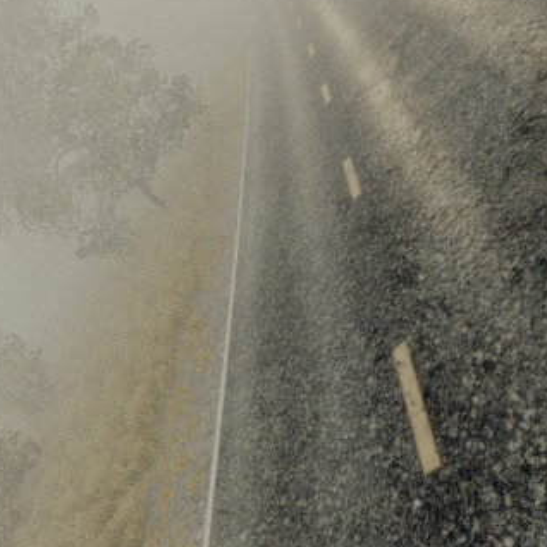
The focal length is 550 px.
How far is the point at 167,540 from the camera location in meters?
8.00

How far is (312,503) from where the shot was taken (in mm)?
5469

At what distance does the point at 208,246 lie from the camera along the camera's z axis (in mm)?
16043

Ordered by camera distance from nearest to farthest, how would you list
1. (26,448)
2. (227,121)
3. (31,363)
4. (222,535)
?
(222,535)
(26,448)
(31,363)
(227,121)

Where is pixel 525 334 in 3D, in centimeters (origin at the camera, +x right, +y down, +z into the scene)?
(200, 50, 448)

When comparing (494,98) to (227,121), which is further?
(227,121)

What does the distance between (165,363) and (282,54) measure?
46.2 feet

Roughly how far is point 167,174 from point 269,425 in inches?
1044

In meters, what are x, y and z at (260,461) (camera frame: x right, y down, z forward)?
(-0.18, 2.35, 6.77)

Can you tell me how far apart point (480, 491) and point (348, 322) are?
3008mm

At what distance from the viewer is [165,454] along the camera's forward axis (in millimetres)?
10067

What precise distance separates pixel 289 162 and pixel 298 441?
311 inches

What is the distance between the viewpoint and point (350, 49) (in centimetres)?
1381

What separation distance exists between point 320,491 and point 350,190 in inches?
198

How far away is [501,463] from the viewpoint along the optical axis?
399 centimetres

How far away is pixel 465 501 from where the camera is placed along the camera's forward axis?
405 centimetres

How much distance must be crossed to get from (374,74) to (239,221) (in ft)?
15.9

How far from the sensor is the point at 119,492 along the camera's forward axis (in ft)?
37.2

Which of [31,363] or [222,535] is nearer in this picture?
[222,535]

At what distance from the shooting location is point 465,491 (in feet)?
13.4

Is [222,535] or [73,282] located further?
[73,282]

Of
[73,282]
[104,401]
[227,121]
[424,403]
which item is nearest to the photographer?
[424,403]
